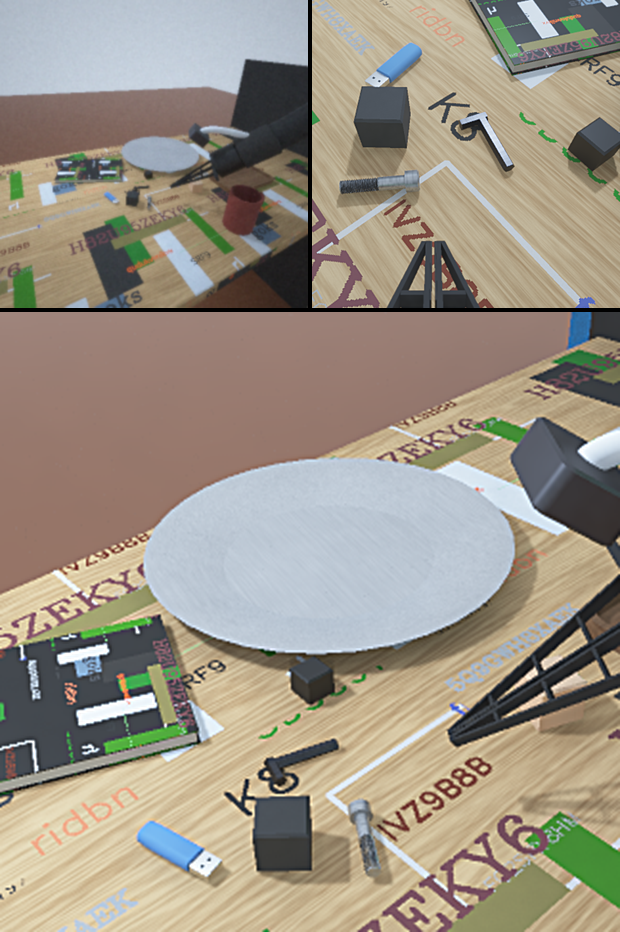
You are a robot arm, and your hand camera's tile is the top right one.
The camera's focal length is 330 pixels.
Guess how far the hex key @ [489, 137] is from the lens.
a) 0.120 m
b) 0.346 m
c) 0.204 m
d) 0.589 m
c
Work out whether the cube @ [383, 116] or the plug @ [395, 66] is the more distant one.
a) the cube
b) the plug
b
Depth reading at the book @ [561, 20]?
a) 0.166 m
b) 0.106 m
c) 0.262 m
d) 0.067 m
c
